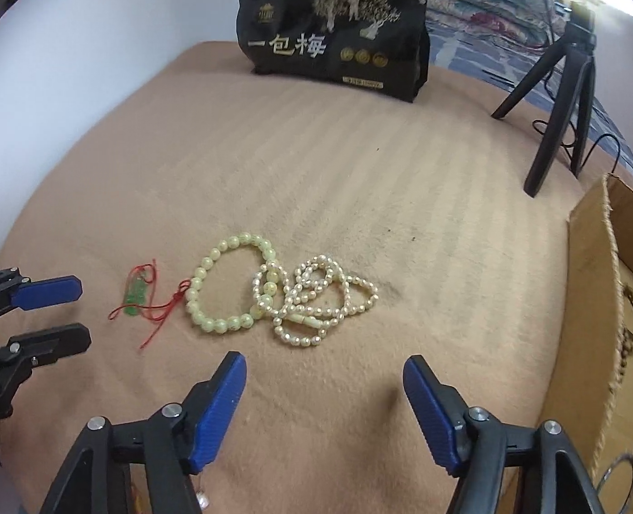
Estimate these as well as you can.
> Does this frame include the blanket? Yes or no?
Yes
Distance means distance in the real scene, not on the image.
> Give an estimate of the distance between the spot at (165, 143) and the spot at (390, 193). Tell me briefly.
Roughly 230 millimeters in a straight line.
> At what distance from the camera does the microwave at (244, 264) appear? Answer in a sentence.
I don't see any microwave in this image.
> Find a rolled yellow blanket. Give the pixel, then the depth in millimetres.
No rolled yellow blanket in view, so I can't say.
